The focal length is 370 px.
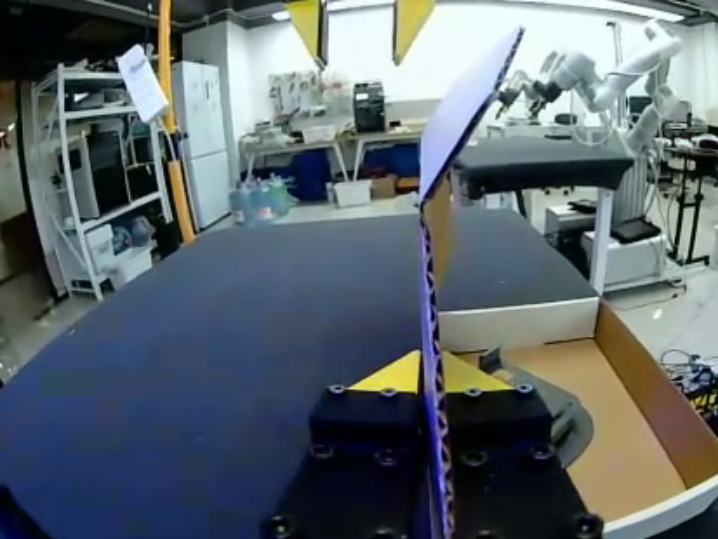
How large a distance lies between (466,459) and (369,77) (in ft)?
15.98

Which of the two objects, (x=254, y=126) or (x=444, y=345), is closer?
(x=444, y=345)

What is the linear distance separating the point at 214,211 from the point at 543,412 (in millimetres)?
4423

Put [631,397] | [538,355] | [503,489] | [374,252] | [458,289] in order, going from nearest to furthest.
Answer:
[503,489]
[631,397]
[538,355]
[458,289]
[374,252]

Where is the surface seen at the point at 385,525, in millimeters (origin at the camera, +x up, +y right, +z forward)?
(-48, 2, 56)

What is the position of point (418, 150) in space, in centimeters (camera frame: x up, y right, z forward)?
(142.8, 68.8, 420.0)

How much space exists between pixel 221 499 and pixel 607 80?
1573 mm

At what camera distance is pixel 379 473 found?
0.234 feet

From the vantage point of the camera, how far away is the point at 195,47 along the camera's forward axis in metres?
3.94

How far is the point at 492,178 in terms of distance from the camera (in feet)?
3.90

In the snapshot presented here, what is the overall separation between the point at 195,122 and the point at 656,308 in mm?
4348

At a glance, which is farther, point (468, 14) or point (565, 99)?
point (468, 14)

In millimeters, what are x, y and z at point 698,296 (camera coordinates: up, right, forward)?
(-220, 1744, 1319)

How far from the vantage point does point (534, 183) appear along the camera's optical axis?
1.18m

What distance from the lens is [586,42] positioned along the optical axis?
11.404ft

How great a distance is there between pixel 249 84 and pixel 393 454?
5369 mm

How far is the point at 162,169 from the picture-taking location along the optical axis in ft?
10.66

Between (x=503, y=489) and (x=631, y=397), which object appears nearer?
(x=503, y=489)

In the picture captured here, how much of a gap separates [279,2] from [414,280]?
4859 mm

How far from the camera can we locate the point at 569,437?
18.1 centimetres

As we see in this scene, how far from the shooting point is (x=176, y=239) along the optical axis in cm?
323.2

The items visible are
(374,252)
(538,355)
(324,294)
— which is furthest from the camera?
(374,252)

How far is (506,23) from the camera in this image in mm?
3645
